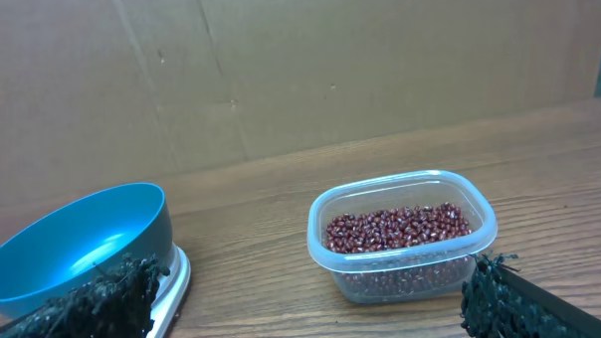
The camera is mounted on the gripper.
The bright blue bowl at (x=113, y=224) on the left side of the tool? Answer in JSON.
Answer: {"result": true}
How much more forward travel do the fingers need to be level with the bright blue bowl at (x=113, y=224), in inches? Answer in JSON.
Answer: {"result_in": 9.8}
